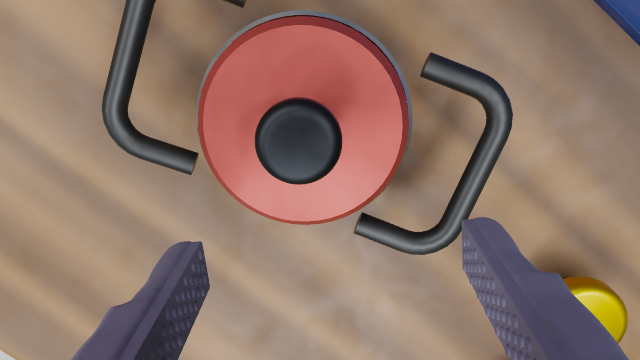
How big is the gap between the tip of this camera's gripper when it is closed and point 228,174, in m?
0.052

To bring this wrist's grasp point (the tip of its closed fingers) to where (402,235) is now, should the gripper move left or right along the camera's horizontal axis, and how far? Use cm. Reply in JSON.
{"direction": "right", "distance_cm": 3.0}

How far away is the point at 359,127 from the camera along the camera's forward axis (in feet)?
0.603

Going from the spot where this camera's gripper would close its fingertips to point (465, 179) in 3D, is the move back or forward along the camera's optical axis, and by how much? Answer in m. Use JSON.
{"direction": "forward", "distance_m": 0.042}

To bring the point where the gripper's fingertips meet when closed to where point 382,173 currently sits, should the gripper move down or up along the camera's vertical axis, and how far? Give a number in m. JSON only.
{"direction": "up", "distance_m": 0.026}

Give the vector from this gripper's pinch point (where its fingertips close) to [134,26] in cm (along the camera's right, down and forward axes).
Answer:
(-7.2, -8.0, 2.6)

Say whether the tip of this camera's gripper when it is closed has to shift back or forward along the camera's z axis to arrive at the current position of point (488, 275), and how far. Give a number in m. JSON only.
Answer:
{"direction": "back", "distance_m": 0.032}

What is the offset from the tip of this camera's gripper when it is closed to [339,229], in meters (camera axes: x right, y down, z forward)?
(0.006, 0.002, 0.100)

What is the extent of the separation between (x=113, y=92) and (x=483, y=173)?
14.6cm

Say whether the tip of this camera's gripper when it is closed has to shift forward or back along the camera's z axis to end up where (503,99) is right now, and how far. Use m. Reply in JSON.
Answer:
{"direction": "forward", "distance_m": 0.031}

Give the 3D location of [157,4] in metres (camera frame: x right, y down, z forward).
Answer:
(-0.073, -0.079, 0.236)

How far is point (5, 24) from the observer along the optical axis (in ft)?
0.788

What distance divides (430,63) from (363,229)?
71 millimetres

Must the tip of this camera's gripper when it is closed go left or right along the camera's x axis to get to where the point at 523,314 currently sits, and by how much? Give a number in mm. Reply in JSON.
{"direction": "right", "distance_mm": 39}

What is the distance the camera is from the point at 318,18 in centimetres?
17.7

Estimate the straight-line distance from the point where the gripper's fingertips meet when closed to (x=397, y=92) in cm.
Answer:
6.0

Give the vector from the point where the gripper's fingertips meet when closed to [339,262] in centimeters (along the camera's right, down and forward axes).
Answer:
(0.6, 1.9, 10.5)

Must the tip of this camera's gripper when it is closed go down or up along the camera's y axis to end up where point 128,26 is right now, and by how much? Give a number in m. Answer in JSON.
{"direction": "up", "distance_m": 0.080}

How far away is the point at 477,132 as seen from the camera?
249 millimetres
